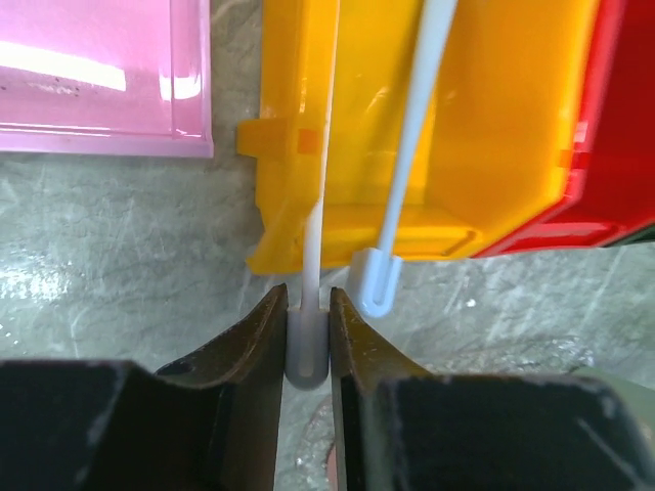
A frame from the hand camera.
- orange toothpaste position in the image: Not found.
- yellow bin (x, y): column 491, row 133
